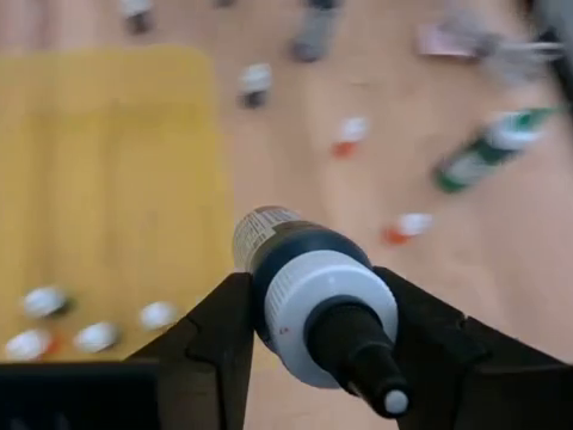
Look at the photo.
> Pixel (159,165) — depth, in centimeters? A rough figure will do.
I'd say 33 centimeters.
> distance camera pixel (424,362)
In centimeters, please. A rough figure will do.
It's about 7 centimeters away.
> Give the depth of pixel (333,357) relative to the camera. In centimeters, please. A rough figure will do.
Close to 7 centimeters.
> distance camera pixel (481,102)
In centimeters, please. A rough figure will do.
About 43 centimeters.
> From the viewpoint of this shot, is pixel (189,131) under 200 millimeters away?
no
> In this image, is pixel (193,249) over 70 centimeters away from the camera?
no
